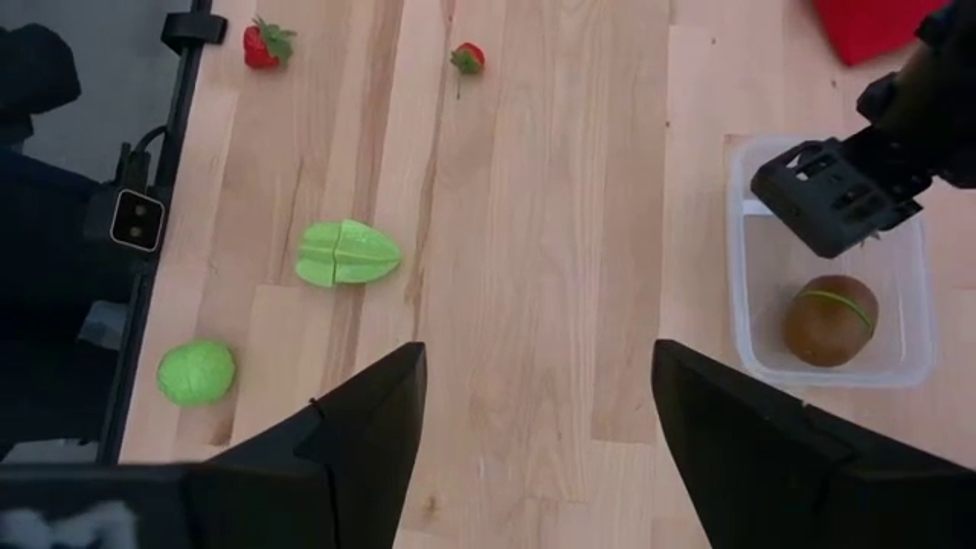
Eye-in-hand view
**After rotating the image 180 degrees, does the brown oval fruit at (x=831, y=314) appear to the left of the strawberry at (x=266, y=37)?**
yes

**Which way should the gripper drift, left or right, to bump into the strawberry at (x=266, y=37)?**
left

